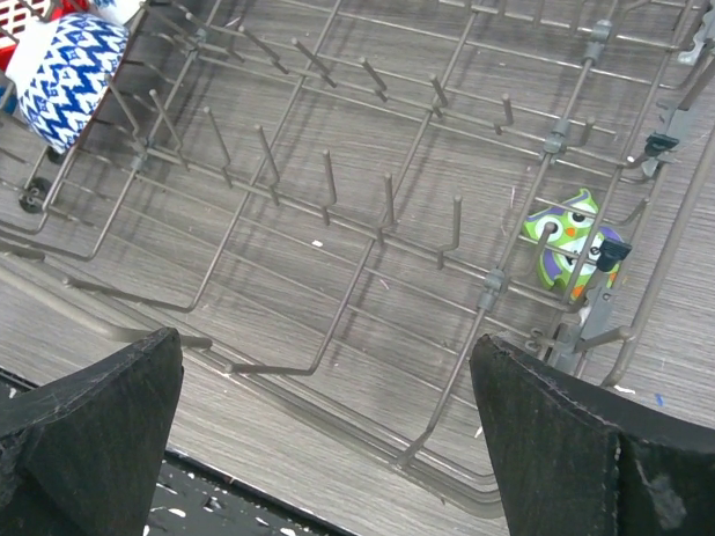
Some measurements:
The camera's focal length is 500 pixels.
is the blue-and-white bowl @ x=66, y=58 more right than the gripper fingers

Nope

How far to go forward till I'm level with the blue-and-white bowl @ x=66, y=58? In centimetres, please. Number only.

26.8

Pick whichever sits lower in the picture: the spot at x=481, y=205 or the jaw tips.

The jaw tips

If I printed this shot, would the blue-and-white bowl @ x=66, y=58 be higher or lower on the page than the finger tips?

Higher

